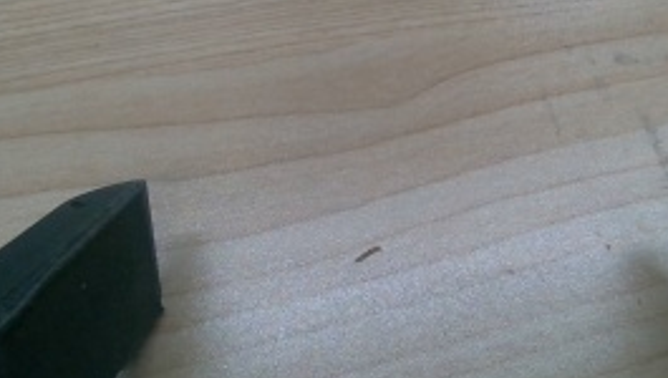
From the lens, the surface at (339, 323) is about 9.7 cm away.
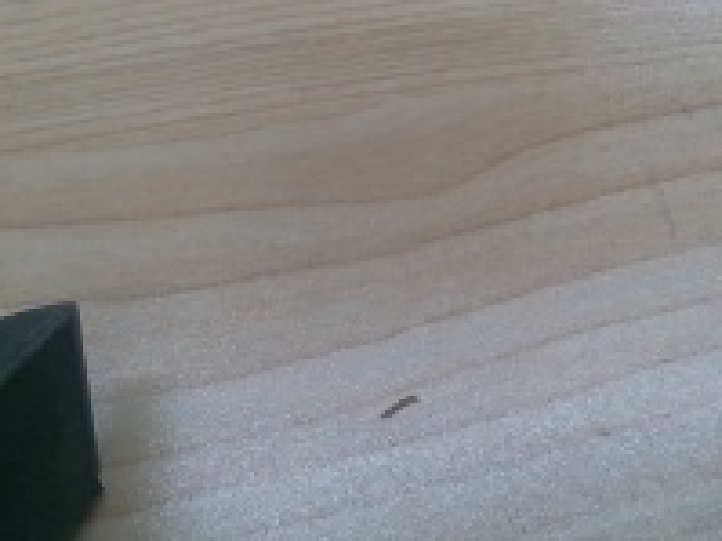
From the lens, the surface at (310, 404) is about 10.2 cm away.
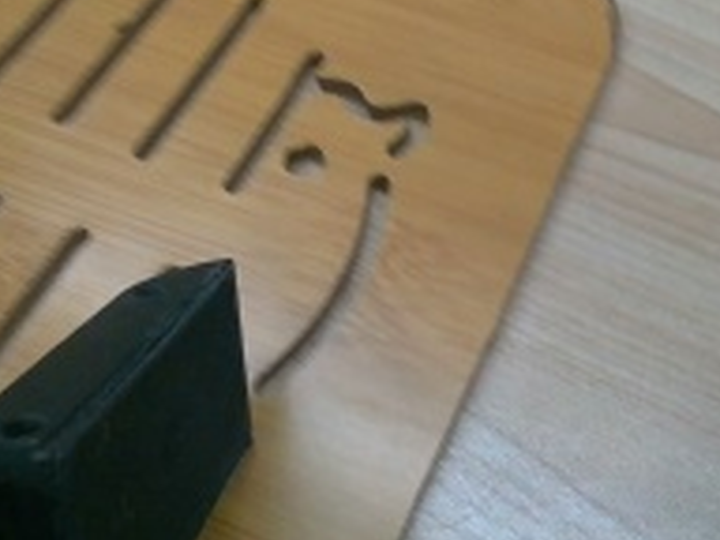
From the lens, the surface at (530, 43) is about 13.0 cm away.
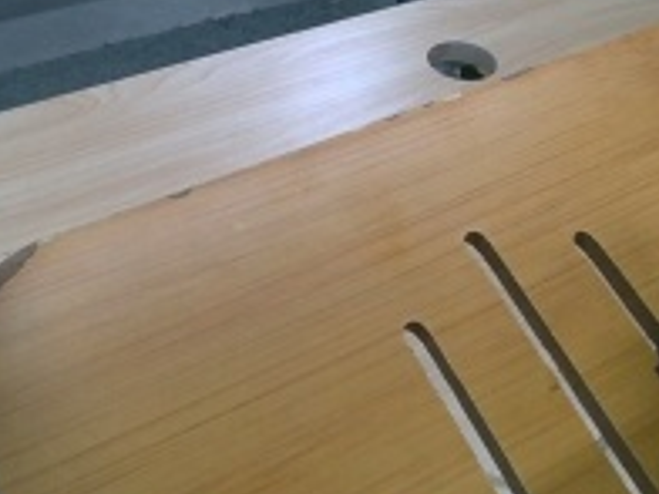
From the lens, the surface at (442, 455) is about 8.4 cm away.
